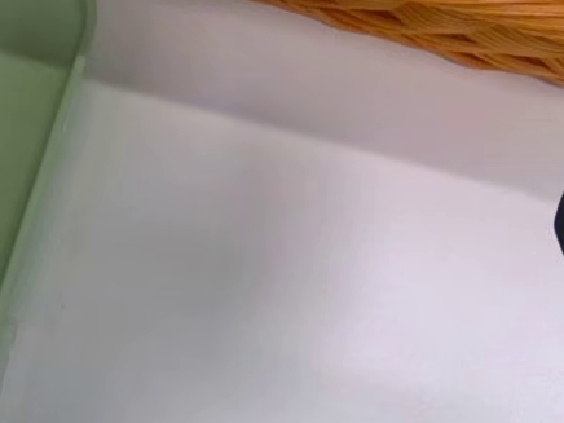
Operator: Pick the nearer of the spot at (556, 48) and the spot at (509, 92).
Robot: the spot at (556, 48)
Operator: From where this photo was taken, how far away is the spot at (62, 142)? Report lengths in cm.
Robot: approximately 27.1 centimeters
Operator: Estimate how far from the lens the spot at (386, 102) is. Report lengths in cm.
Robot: approximately 29.2 centimeters
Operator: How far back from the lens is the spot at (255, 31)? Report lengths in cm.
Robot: approximately 29.3 centimeters
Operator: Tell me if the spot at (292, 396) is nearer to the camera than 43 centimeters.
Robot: yes
